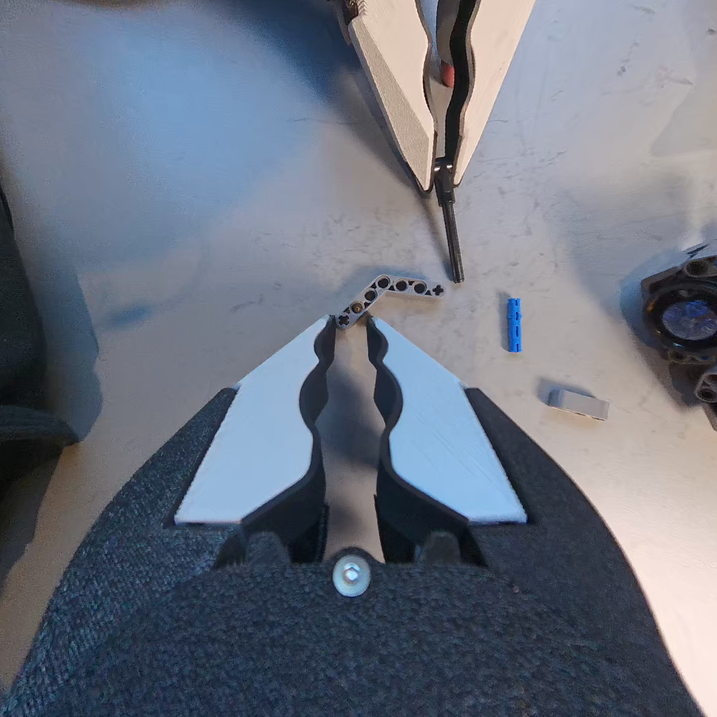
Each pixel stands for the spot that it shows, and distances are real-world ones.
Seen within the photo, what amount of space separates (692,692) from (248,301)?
24.6 centimetres

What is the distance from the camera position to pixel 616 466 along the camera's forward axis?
0.494ft

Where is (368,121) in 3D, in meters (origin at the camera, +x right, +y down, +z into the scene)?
(0.004, -0.115, 0.165)

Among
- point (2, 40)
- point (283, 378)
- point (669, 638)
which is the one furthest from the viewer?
point (2, 40)

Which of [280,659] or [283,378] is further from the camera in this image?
[283,378]

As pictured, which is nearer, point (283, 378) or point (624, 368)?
point (283, 378)

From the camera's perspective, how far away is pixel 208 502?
6.6 cm

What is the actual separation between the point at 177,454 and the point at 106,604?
2.8cm

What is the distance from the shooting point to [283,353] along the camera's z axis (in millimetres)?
109

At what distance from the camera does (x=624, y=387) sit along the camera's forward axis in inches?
6.06

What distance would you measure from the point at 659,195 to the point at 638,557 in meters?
0.163

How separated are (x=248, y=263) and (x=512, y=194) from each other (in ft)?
0.422

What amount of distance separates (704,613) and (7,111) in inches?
15.30

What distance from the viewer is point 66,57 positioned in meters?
0.167

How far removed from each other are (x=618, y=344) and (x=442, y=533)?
0.474 ft

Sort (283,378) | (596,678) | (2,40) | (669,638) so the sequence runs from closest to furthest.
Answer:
(596,678)
(283,378)
(669,638)
(2,40)

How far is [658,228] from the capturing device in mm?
161

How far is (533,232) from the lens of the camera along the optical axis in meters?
0.160

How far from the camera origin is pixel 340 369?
154mm

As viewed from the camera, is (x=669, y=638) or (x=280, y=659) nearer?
(x=280, y=659)

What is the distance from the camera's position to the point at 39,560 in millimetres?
145

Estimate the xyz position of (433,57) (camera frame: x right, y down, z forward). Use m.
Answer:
(0.037, -0.149, 0.168)

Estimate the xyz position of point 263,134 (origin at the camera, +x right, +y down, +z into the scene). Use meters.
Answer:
(-0.047, -0.109, 0.164)
